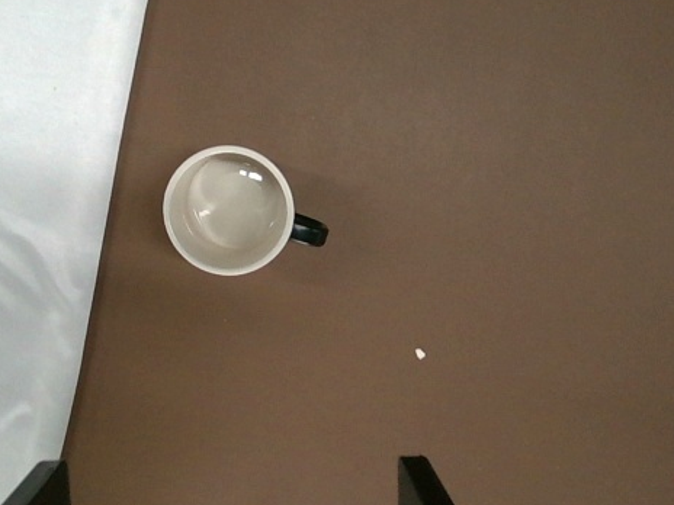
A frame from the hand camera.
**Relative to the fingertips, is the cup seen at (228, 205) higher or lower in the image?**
higher

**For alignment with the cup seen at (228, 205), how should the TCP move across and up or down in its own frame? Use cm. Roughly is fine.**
2 centimeters to the left, 7 centimeters up

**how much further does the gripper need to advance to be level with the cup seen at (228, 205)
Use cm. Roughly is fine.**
roughly 34 centimeters

